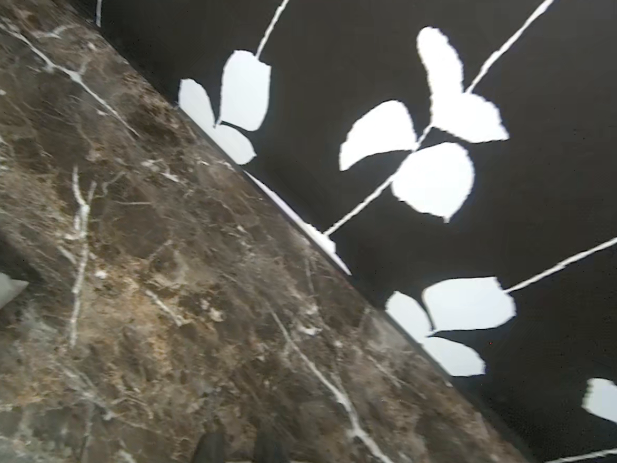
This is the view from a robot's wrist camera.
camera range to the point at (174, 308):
0.300 meters
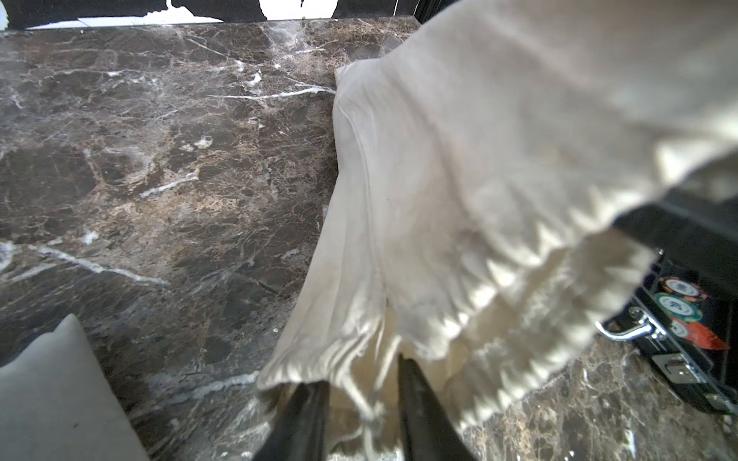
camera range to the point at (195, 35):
0.308 meters
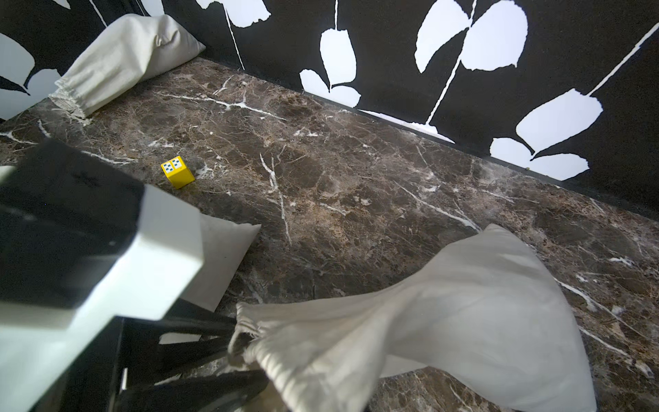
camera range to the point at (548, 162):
0.391 meters
